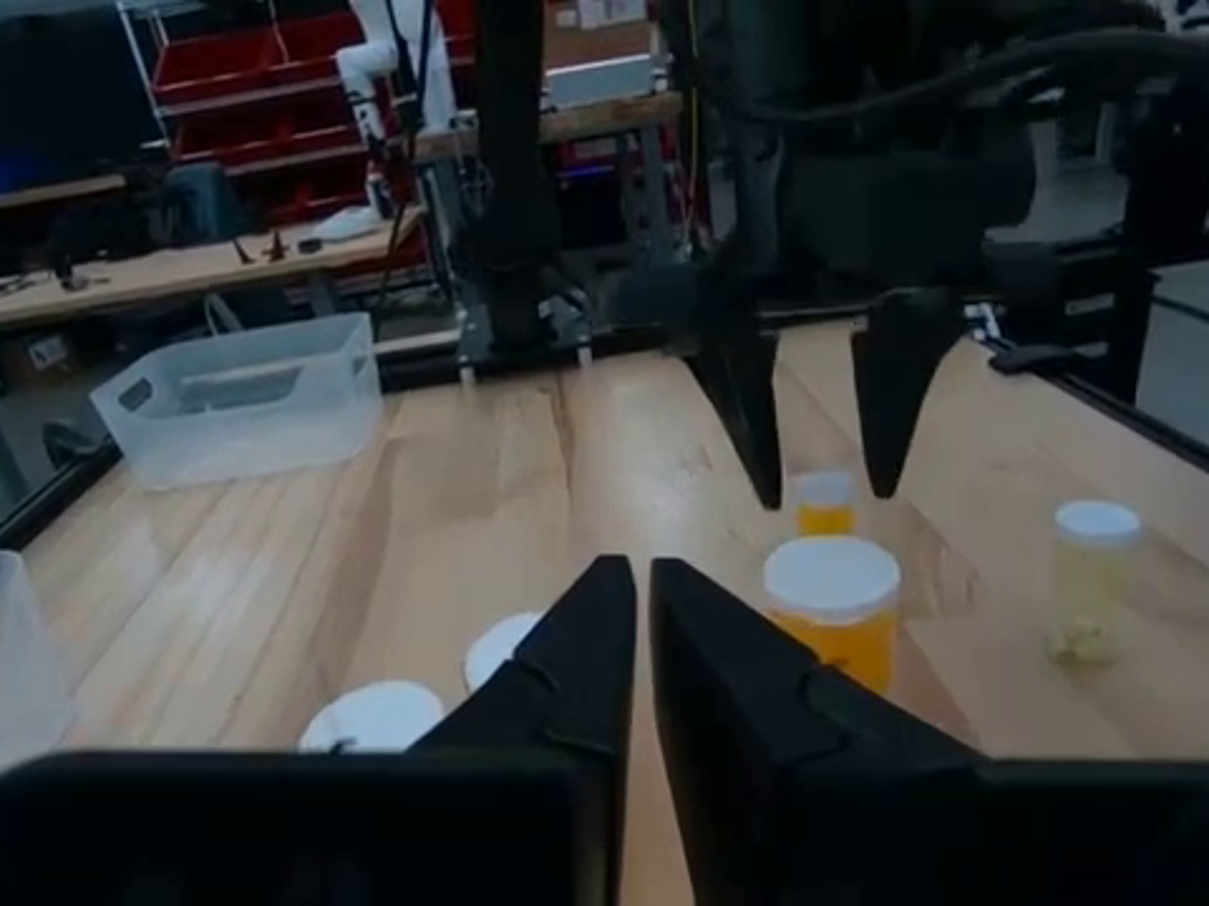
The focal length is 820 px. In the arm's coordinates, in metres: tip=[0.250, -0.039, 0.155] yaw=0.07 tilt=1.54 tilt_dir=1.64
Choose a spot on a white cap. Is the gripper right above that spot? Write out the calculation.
White cap: at (832, 577)
Spot straight below the gripper: below the picture
Gap right in the picture ≈ 0.066 m
Gap up in the picture ≈ 0.156 m
Picture right, in the arm's axes = (cos(yaw), sin(yaw)) = (cos(0.07), sin(0.07)) = (0.998, 0.070)
Picture up, in the arm's axes = (-sin(yaw), cos(yaw)) = (-0.070, 0.998)
Move = gap right · picture right + gap up · picture up = 0.066 · (0.998, 0.070) + 0.156 · (-0.070, 0.998) = (0.055, 0.160) m
Target = tip + move = (0.250, -0.039) + (0.055, 0.160) = (0.305, 0.121) m
Length of the move = √(0.055² + 0.160²) = 0.169 m
Lined up (within 0.02 m)? 0.169 ≥ 0.02, so no
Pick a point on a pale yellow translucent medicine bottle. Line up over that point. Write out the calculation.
Pale yellow translucent medicine bottle: at (1094, 524)
Spot straight below the gripper: below the picture
Gap right in the picture ≈ 0.168 m
Gap up in the picture ≈ 0.175 m
Picture right, in the arm's axes = (cos(yaw), sin(yaw)) = (cos(0.07), sin(0.07)) = (0.998, 0.070)
Picture up, in the arm's axes = (-sin(yaw), cos(yaw)) = (-0.070, 0.998)
Move = gap right · picture right + gap up · picture up = 0.168 · (0.998, 0.070) + 0.175 · (-0.070, 0.998) = (0.155, 0.186) m
Target = tip + move = (0.250, -0.039) + (0.155, 0.186) = (0.405, 0.147) m
Length of the move = √(0.155² + 0.186²) = 0.242 m
Lined up already (within 0.02 m)? 0.242 ≥ 0.02, so no
